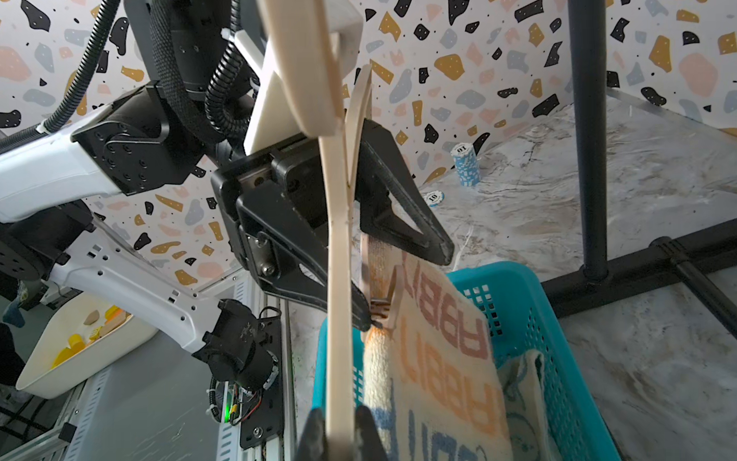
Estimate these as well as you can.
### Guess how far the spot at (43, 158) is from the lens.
27.5 cm

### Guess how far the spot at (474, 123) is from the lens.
76.9 cm

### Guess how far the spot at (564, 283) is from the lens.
44.7 cm

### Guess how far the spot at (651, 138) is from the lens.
58.9 cm

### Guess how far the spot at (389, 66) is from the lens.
66.9 cm

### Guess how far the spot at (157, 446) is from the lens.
56.8 cm

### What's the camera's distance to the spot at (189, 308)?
45.2 cm

